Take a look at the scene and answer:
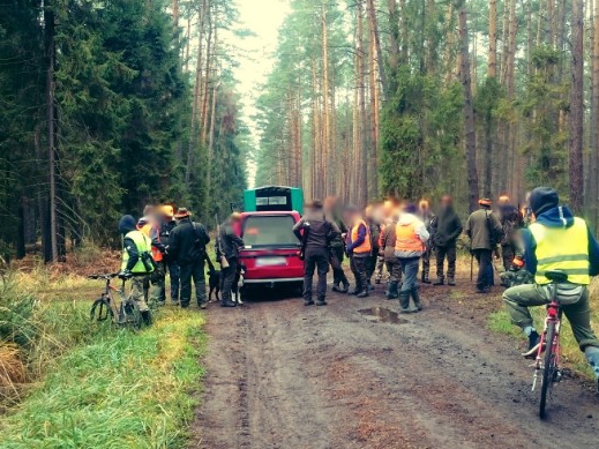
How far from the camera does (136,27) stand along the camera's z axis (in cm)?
2638

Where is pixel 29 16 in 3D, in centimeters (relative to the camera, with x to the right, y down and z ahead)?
(-870, -671, 2243)

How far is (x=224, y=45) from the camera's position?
45894mm

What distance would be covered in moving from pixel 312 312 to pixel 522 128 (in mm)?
23247

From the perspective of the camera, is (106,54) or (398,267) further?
(106,54)

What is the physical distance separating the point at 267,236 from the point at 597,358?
835cm

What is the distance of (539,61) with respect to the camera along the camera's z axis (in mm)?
24968

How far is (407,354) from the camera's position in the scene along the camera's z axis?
8891 millimetres

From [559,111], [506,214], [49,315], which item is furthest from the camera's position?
[559,111]

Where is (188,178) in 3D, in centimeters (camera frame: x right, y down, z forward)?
(-593, -248, 3674)

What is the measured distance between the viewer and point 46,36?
22665 mm

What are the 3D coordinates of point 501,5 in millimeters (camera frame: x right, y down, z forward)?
(11723, -12717, 38644)

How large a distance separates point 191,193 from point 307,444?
32455mm

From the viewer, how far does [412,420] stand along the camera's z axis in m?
6.30

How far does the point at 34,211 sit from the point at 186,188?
6.81 metres

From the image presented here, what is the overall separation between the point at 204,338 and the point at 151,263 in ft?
6.41

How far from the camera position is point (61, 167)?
2299cm

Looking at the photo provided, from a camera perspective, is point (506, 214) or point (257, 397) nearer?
point (257, 397)

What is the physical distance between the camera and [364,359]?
28.6ft

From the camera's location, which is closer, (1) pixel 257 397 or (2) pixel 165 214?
(1) pixel 257 397

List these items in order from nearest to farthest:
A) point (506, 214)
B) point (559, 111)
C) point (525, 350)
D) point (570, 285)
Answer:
point (570, 285)
point (525, 350)
point (506, 214)
point (559, 111)

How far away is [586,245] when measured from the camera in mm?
6542

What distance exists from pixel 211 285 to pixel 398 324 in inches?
202
